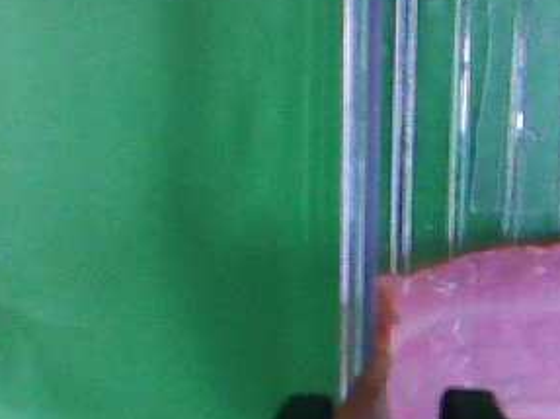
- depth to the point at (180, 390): 7 inches
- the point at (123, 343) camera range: 7 inches
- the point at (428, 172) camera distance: 7 inches
